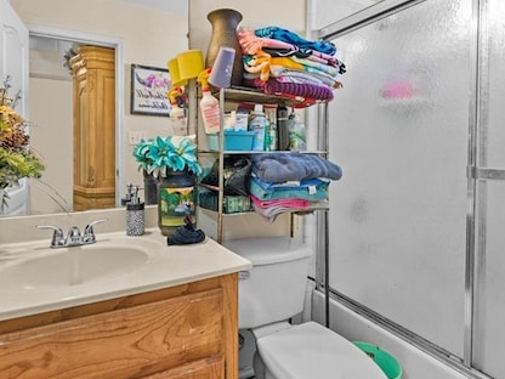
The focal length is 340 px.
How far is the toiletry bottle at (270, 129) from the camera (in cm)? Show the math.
Edge pixels: (270, 107), (271, 151)
Physical size: about 19.8 cm
Apparent size = sqrt((271 - 270)^2 + (151 - 107)^2) = 44 px
Distance from the camera = focal length * physical size / apparent size = 340 * 19.8 / 44 = 153.0 cm
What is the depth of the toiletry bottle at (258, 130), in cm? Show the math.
Edge pixels: (259, 104), (256, 151)
Physical size: about 19.5 cm
Apparent size = sqrt((259 - 256)^2 + (151 - 104)^2) = 47 px
Distance from the camera = focal length * physical size / apparent size = 340 * 19.5 / 47 = 141.1 cm
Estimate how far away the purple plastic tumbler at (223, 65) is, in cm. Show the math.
Edge pixels: (225, 46), (218, 88)
Physical size: about 15.7 cm
Apparent size = sqrt((225 - 218)^2 + (88 - 46)^2) = 43 px
Distance from the camera = focal length * physical size / apparent size = 340 * 15.7 / 43 = 124.1 cm
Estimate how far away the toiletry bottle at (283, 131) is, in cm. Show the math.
Edge pixels: (283, 106), (283, 150)
Physical size: about 20.3 cm
Apparent size = 150 - 106 = 44 px
Distance from the camera = focal length * physical size / apparent size = 340 * 20.3 / 44 = 156.9 cm
